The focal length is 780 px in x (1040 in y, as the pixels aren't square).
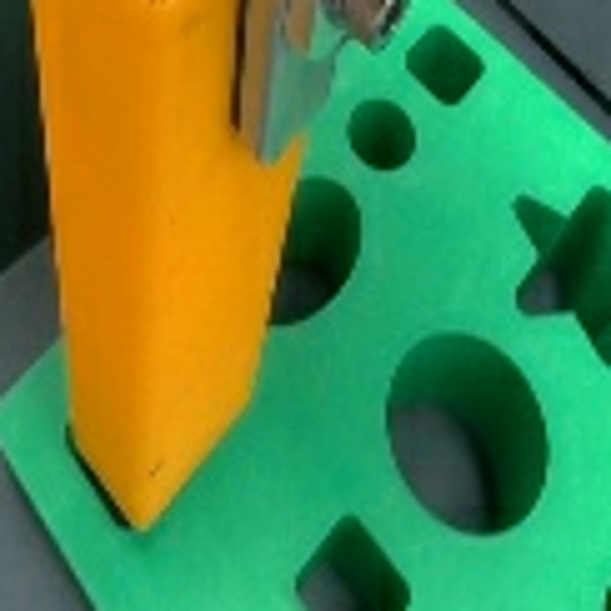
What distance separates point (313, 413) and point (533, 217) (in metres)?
0.110

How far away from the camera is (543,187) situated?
1.028 feet

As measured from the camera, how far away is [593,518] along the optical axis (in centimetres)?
27.2

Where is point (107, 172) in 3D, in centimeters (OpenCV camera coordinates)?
(-3.8, -1.9, 14.5)

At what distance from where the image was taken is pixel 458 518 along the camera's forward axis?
0.316 meters

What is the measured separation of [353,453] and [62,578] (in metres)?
0.113

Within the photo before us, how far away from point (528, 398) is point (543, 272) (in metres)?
0.076

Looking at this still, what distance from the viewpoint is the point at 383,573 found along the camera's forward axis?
26.8cm

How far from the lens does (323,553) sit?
0.271m

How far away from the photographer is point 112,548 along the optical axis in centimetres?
24.5

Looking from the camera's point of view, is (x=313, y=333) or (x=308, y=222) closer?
(x=313, y=333)

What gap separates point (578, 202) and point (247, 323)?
0.513ft

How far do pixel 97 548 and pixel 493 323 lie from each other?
0.483ft

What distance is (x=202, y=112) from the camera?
0.135m

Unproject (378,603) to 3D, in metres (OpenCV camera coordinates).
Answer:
(0.023, 0.075, 0.283)

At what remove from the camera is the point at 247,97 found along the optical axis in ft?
0.442

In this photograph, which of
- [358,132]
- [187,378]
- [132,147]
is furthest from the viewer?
[358,132]

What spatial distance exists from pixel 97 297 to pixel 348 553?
5.47 inches

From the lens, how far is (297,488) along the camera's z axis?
0.261 m

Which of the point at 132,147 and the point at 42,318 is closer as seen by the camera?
the point at 132,147

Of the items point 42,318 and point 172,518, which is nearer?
point 172,518

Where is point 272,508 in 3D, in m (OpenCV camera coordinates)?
(-0.011, 0.048, 0.257)

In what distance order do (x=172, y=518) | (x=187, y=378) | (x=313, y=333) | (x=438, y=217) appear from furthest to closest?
(x=438, y=217) → (x=313, y=333) → (x=172, y=518) → (x=187, y=378)
